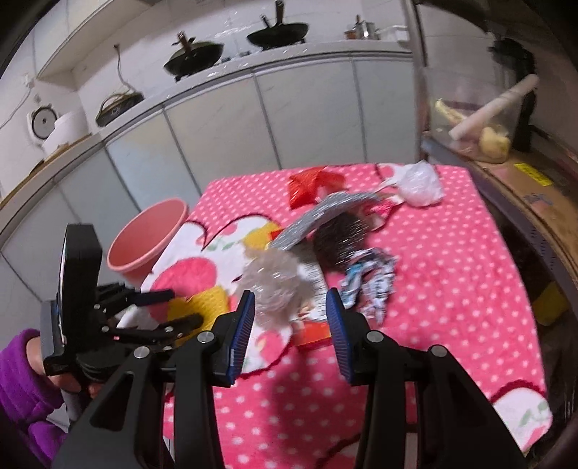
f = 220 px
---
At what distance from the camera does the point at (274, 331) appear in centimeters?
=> 19.9
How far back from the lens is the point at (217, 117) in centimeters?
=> 76.3
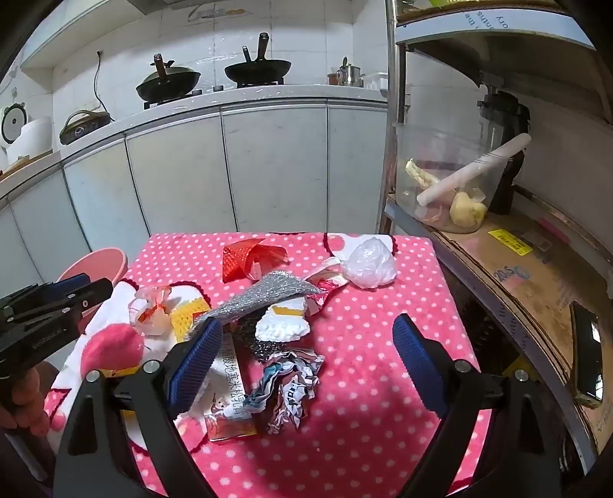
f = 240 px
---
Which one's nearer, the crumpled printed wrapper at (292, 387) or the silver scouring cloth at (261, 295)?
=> crumpled printed wrapper
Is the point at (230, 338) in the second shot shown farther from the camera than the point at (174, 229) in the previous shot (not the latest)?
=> No
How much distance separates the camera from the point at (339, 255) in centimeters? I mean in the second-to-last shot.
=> 21.5
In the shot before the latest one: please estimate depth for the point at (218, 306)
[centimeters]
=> 21.7
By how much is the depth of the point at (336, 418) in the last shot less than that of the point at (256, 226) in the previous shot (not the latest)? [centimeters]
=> 15.8
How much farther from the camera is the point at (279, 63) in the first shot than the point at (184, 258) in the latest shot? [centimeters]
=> 29.2
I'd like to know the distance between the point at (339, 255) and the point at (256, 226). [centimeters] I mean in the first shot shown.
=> 15.0
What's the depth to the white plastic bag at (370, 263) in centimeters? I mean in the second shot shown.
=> 27.8
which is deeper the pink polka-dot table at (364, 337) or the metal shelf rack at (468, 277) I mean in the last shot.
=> metal shelf rack
